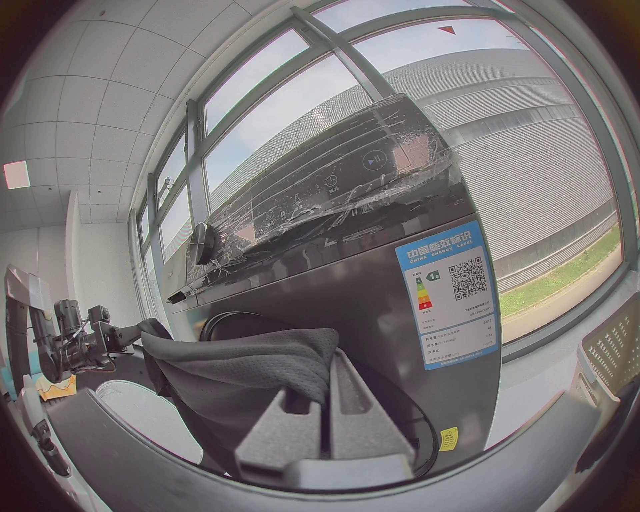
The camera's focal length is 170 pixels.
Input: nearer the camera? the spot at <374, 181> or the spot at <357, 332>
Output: spot at <374, 181>
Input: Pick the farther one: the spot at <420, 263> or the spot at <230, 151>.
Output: spot at <230, 151>
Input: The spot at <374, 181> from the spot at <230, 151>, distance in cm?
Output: 151.3
